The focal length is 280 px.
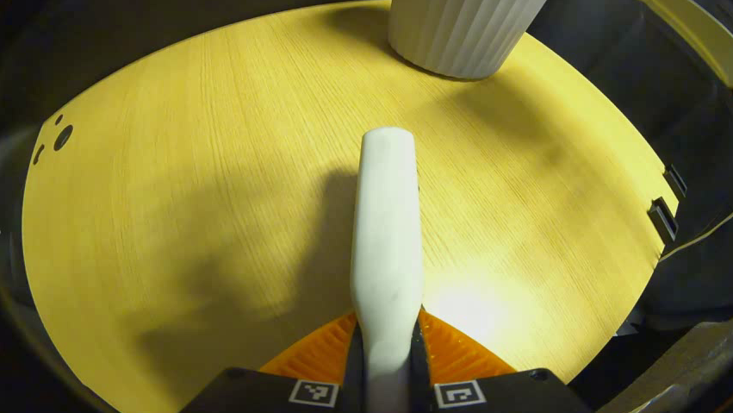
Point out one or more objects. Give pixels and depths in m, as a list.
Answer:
- wooden table (177, 176): 0.207 m
- bin (466, 3): 0.182 m
- white broom handle (386, 218): 0.128 m

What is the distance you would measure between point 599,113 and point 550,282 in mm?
365

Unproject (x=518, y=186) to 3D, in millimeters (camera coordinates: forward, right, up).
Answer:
(240, 149, 20)

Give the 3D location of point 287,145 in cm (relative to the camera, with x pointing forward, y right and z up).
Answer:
(23.2, -7.1, 6.1)

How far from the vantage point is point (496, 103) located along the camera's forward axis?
0.939 feet

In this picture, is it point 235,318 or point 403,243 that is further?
point 235,318

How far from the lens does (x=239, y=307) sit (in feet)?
0.58

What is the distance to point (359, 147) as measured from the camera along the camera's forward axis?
0.24 metres

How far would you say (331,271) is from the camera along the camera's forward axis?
0.646 ft

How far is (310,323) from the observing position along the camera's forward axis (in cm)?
18.0

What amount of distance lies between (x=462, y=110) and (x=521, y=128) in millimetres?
77

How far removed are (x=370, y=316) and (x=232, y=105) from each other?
259 mm

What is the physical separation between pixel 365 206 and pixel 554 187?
23.2 centimetres

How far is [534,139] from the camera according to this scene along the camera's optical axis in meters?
0.27

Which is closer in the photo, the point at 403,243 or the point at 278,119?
the point at 403,243

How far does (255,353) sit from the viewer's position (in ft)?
0.55

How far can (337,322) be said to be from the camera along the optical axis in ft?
0.42

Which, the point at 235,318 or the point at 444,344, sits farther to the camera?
the point at 235,318
